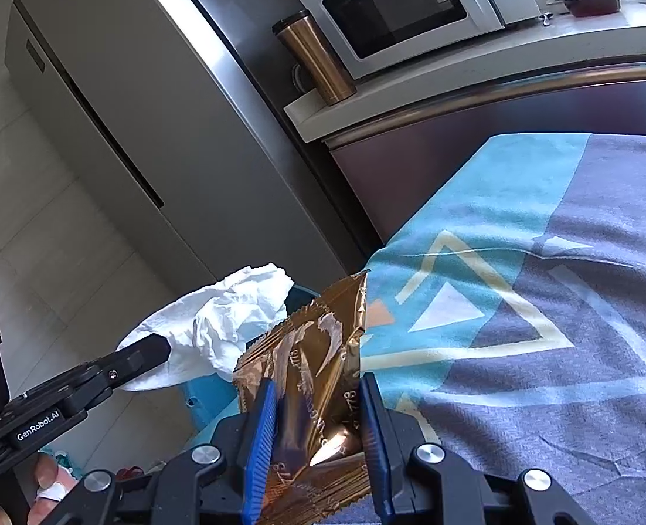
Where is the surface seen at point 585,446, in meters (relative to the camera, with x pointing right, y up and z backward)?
(0.112, -0.073, -0.107)

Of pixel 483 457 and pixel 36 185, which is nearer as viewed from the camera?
pixel 483 457

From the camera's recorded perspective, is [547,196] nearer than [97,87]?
Yes

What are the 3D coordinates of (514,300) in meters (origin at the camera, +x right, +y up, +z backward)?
(0.114, -0.020, -0.191)

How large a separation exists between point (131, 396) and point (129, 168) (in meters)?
0.913

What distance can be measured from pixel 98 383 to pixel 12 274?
4.217ft

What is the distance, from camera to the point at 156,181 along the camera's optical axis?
89.2cm

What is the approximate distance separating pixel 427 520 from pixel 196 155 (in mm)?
797

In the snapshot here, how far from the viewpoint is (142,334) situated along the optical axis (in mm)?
197

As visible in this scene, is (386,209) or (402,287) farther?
(386,209)

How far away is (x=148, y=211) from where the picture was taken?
1.036 metres

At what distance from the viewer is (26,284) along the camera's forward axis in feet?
3.252

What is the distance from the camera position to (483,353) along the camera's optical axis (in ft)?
0.579

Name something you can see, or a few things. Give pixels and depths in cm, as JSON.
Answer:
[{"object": "gold wrapper", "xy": [305, 362], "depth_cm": 11.8}]

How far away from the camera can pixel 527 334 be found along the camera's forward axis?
0.555ft

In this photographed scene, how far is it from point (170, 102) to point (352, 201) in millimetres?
453

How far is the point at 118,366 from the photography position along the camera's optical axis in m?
0.172

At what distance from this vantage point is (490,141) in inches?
14.46
